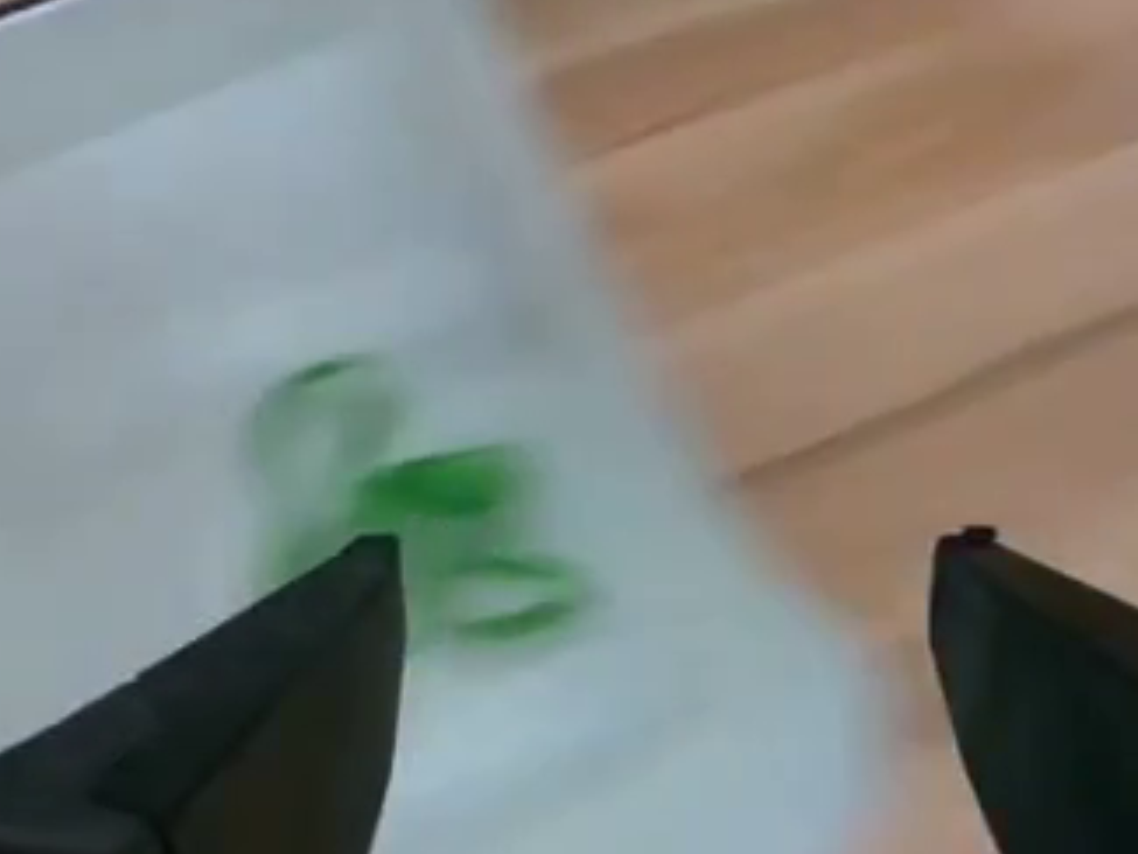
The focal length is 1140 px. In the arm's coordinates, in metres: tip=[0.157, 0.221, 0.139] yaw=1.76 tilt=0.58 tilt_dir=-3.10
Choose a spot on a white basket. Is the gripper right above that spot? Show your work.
White basket: at (19, 232)
Where the gripper would land: (557, 621)
Error right in the image ~ -0.119 m
Error up in the image ~ 0.084 m
Image right, in the arm's axes = (cos(yaw), sin(yaw)) = (cos(1.76), sin(1.76)) = (-0.188, 0.982)
Image up, in the arm's axes = (-sin(yaw), cos(yaw)) = (-0.982, -0.188)
Move = error right * image right + error up * image up = -0.119 * (-0.188, 0.982) + 0.084 * (-0.982, -0.188) = (-0.060, -0.133) m
Goal = tip + move = (0.157, 0.221) + (-0.060, -0.133) = (0.097, 0.088) m
Distance to move = sqrt((-0.060)**2 + (-0.133)**2) = 0.146 m
Lined up (within 0.02 m)? 0.146 >= 0.02, so no
